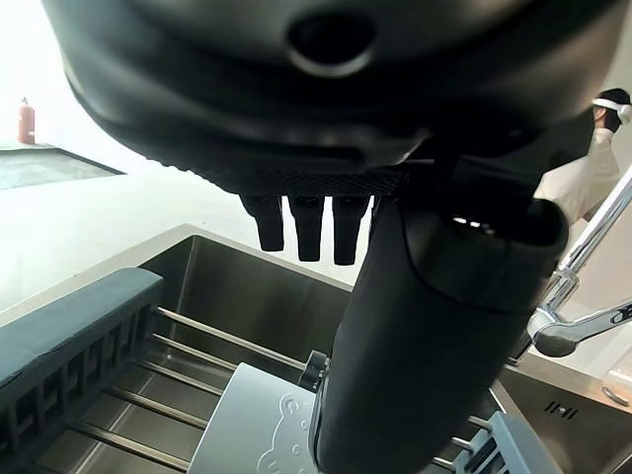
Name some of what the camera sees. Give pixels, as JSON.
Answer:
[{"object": "cup", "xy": [251, 434]}]

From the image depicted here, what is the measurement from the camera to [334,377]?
91mm

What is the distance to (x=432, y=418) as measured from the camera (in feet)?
0.25

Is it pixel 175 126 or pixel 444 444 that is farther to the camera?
pixel 444 444

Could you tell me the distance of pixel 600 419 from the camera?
1.292ft

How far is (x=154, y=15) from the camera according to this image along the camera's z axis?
0.04 m

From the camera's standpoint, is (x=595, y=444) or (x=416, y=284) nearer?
(x=416, y=284)

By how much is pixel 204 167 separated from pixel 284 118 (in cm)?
2.3

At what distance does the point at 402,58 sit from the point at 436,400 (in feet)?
0.24

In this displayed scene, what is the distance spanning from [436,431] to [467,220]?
0.06 m

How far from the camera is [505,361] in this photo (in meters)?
0.07

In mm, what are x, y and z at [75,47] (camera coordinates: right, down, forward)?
(-39, -31, 45)

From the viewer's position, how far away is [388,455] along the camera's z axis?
8.8 cm

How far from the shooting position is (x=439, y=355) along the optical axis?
66mm

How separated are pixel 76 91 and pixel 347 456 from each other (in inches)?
4.47

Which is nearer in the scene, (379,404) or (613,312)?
(379,404)

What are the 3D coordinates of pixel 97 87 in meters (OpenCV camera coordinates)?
(-0.038, -0.027, 0.049)

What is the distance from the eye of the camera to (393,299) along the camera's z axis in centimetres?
6.5
